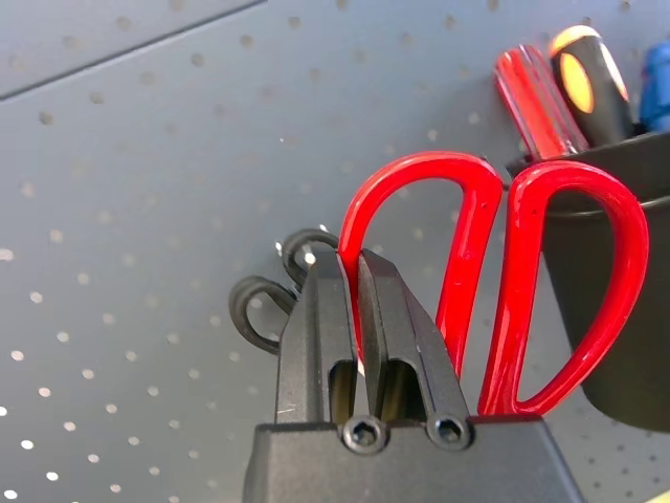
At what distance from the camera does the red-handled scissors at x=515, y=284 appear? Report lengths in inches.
5.2 in.

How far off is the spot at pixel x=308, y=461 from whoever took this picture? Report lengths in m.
0.066 m.

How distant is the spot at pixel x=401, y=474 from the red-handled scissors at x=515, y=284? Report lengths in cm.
8.8 cm.

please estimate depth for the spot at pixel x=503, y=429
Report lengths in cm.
7.1 cm.

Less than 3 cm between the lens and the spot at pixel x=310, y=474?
No.

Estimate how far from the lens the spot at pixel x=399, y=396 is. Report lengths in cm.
9.5 cm.

